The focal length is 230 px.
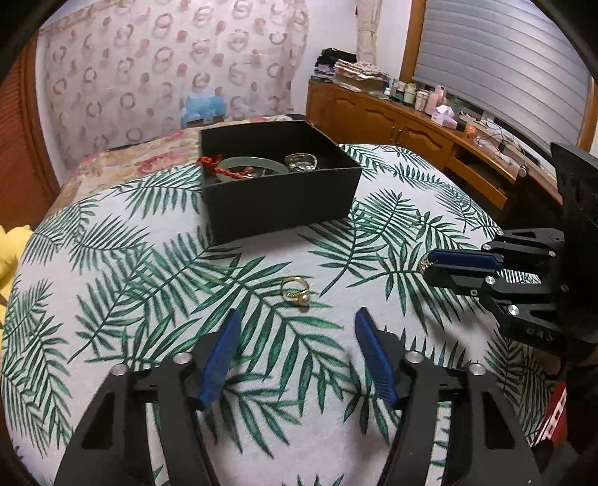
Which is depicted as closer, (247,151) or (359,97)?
(247,151)

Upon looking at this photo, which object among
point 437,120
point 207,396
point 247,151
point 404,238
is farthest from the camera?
point 437,120

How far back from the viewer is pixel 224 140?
224 mm

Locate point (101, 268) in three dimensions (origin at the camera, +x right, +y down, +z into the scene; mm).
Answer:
(-176, 12, 149)

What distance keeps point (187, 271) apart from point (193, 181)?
13.0 centimetres

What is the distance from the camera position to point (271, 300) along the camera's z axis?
154mm

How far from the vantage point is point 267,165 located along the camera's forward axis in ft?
0.762

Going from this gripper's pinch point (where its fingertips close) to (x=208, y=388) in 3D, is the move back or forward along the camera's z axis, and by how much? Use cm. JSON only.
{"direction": "back", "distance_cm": 6.7}

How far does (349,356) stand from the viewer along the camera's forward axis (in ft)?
0.436

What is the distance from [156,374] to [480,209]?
0.421 metres

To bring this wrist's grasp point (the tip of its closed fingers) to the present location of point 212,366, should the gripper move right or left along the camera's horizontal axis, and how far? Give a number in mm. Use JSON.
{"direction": "left", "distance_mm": 31}

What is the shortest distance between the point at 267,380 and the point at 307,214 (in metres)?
0.134

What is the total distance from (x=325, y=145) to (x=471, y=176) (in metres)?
1.101

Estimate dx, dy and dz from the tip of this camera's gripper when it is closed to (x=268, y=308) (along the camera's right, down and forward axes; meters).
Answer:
(-0.020, 0.001, 0.020)

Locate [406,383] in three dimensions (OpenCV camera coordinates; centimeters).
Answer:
(3.8, 4.5, 6.5)

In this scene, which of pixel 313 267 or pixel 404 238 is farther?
pixel 404 238

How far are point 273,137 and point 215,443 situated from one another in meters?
0.289

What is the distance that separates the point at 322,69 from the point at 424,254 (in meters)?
2.169

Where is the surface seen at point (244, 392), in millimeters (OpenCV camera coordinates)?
(-31, 79, 112)

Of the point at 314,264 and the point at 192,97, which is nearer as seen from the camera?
the point at 314,264

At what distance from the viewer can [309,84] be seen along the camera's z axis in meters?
1.757

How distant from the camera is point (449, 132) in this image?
89.6cm

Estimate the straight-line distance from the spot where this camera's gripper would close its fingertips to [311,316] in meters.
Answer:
0.022

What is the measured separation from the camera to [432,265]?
0.140 meters

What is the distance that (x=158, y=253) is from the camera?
0.168 meters

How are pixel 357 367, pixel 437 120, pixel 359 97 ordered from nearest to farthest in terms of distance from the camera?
pixel 357 367
pixel 437 120
pixel 359 97

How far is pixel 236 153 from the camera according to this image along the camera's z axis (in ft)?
0.789
